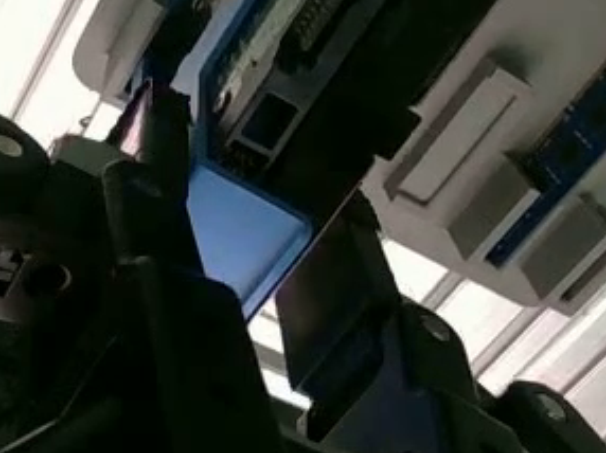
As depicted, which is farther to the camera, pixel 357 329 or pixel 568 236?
pixel 568 236

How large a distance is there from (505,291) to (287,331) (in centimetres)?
21.4

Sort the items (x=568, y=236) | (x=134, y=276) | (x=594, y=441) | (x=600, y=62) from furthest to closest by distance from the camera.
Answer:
(x=568, y=236) > (x=600, y=62) > (x=594, y=441) > (x=134, y=276)

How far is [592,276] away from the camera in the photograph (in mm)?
315

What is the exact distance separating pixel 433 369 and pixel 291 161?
0.124 ft

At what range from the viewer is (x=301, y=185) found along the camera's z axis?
13.3 cm

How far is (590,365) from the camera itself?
1.249 ft

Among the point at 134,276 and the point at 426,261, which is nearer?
the point at 134,276

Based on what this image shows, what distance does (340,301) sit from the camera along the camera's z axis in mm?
137

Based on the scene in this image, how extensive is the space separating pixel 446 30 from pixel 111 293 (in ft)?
0.200

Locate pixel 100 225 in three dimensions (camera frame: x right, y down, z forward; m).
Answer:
(-0.027, 0.000, 0.109)

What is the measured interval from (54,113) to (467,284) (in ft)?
0.577

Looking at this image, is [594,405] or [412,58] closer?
[412,58]

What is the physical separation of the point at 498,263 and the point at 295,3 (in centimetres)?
19.3

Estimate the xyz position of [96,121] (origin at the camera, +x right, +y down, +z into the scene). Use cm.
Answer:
(-7.3, -3.7, 28.9)

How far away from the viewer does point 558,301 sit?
0.319m

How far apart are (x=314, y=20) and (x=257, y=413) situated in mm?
62

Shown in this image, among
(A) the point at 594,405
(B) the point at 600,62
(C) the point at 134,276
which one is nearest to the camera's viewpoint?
(C) the point at 134,276

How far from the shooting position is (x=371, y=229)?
0.491 feet

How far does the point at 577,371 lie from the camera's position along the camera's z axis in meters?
0.382

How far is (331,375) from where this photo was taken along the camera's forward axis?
13.1 cm

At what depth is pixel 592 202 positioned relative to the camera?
32.4 cm

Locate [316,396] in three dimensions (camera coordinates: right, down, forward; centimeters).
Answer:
(0.2, 2.6, 13.2)
